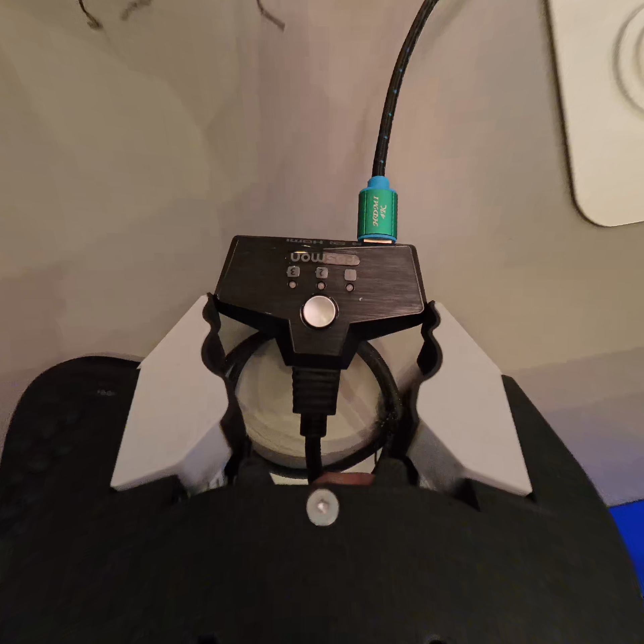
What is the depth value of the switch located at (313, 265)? 125 mm
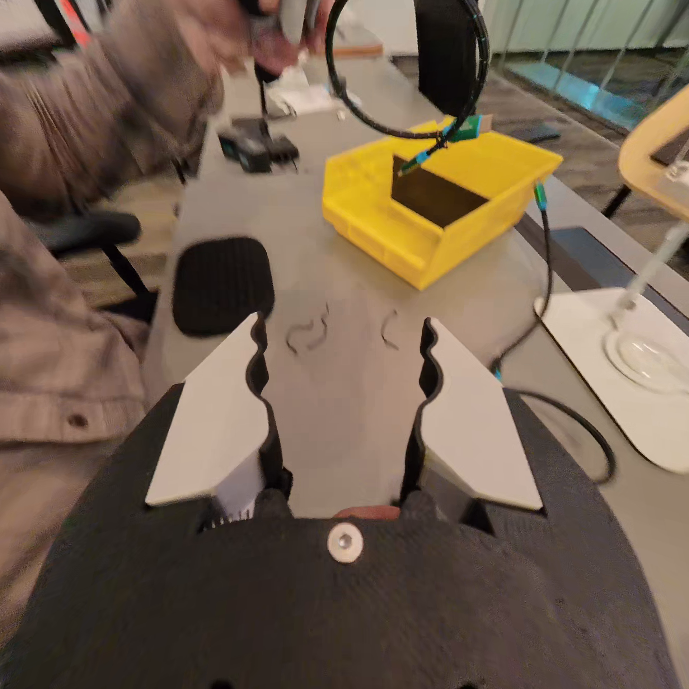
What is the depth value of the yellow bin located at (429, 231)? 481 mm
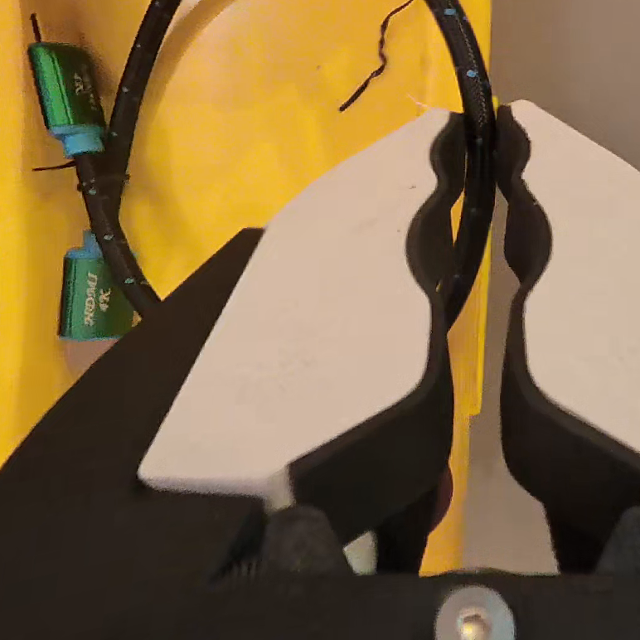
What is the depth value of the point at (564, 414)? 68 mm
